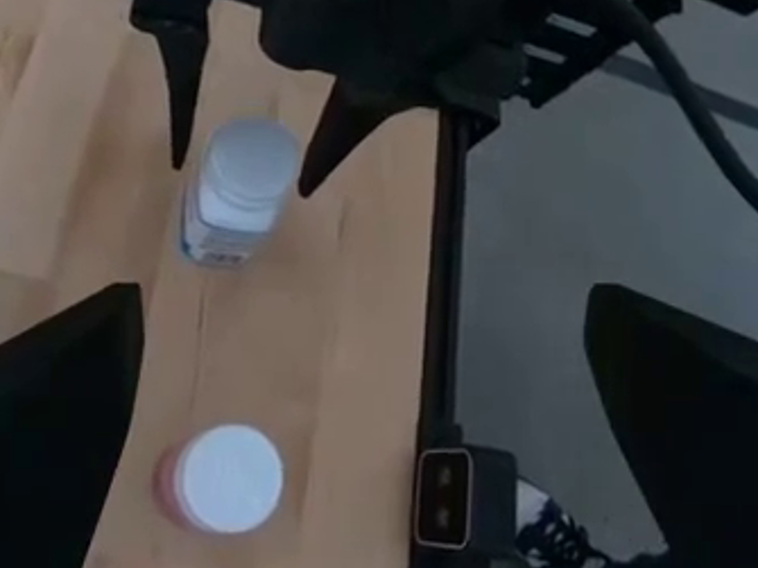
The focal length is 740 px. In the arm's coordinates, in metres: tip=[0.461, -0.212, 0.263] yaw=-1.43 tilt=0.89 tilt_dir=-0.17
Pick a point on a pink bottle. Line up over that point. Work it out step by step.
Pink bottle: at (218, 476)
Spot straight below the gripper: (123, 491)
Gap right in the picture ≈ 0.024 m
Gap up in the picture ≈ 0.000 m
Picture right, in the arm's axes = (cos(yaw), sin(yaw)) = (cos(-1.43), sin(-1.43)) = (0.140, -0.990)
Picture up, in the arm's axes = (-sin(yaw), cos(yaw)) = (0.990, 0.140)
Move = gap right · picture right + gap up · picture up = 0.024 · (0.140, -0.990) + 0.000 · (0.990, 0.140) = (0.003, -0.024) m
Goal = tip + move = (0.461, -0.212) + (0.003, -0.024) = (0.464, -0.236) m
Length of the move = √(0.003² + (-0.024)²) = 0.024 m
Lined up before the move (within 0.02 m)? 0.024 ≥ 0.02, so no
